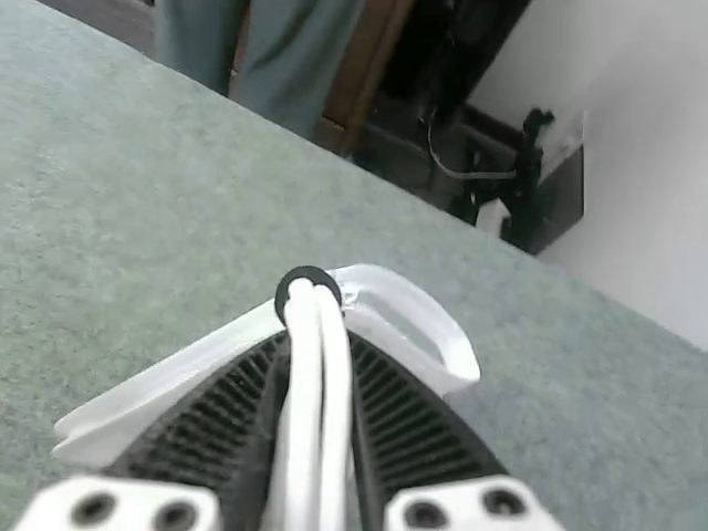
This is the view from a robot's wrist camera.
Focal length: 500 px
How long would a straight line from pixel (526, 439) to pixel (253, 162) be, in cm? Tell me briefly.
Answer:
Estimated: 35.9 cm.
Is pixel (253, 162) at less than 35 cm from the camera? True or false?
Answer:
false
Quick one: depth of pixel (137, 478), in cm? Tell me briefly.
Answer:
Around 8.0 cm.
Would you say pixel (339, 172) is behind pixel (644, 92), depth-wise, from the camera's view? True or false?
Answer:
false
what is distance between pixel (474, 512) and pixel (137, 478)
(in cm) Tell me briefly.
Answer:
Straight line: 5.2 cm.
